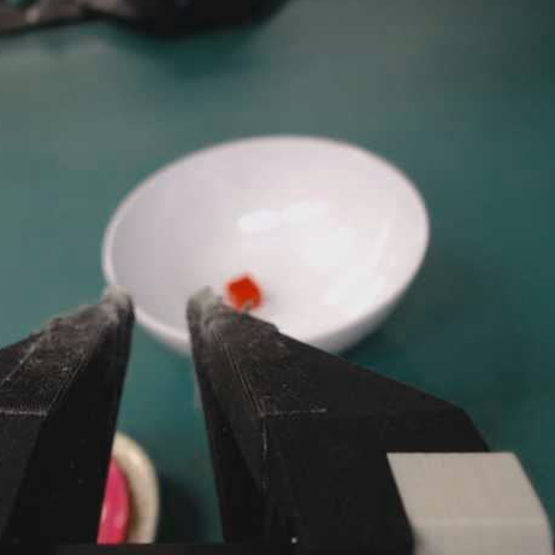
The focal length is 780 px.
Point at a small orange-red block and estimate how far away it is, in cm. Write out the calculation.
Position in the image: (244, 295)
Opposite edges: (238, 278), (250, 308)
Size in pixels = sqrt((250 - 238)**2 + (308 - 278)**2) = 32 px
Physical size ~ 1.7 cm
Distance from the camera = focal length * physical size / size in pixels = 780 * 1.7 / 32 = 41.4 cm
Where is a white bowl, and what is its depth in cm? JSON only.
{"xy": [314, 217], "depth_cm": 44.7}
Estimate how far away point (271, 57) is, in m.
0.66
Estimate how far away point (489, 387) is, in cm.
37.6
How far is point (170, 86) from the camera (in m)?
0.65
